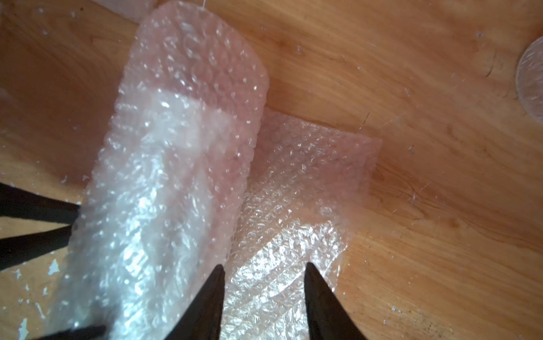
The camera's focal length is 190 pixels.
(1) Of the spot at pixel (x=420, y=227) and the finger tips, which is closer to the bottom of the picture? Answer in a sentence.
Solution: The finger tips are closer to the bottom edge than the spot at pixel (x=420, y=227).
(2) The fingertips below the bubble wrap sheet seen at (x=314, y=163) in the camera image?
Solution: Yes.
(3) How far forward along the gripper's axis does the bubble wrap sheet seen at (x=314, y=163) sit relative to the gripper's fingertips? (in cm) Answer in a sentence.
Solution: The gripper's remaining advance to be level with the bubble wrap sheet seen at (x=314, y=163) is 9.5 centimeters.
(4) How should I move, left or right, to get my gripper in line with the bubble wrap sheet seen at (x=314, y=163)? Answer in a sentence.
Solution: The bubble wrap sheet seen at (x=314, y=163) is positioned to the gripper's right.
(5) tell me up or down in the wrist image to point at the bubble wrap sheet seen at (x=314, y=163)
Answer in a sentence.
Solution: In the gripper's camera frame, the direction toward the bubble wrap sheet seen at (x=314, y=163) is up.
